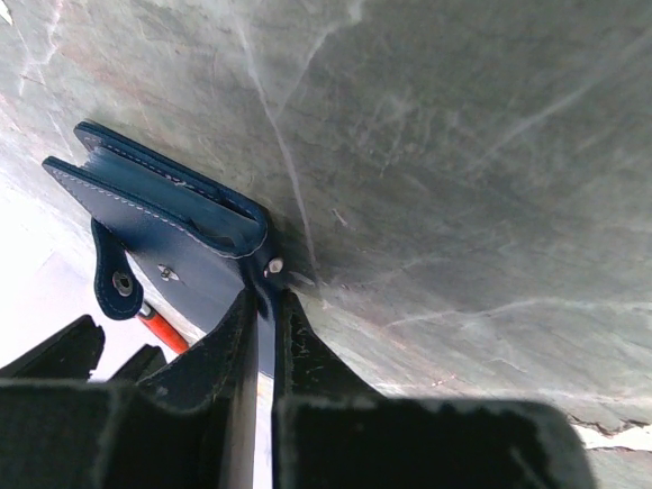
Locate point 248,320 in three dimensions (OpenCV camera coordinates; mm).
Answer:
(-19, 19, 117)

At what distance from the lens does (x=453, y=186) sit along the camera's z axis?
0.07m

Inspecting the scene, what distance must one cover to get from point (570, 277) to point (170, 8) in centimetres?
7.7

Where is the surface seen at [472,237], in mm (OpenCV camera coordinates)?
(24, -1, 82)

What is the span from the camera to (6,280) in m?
0.72

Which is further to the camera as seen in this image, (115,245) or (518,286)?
(115,245)

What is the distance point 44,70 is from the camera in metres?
0.13

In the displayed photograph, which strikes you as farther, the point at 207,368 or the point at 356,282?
the point at 356,282

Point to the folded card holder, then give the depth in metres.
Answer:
(166, 225), 0.130 metres

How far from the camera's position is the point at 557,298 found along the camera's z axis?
0.08 meters

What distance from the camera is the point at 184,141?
0.12 metres

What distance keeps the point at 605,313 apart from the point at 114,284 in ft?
0.49

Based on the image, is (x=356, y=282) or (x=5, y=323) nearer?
(x=356, y=282)

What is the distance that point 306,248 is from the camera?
127 mm

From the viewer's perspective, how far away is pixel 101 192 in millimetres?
135

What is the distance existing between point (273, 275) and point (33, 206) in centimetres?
36.3

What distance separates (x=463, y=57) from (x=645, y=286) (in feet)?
0.13

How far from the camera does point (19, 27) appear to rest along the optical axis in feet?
0.39
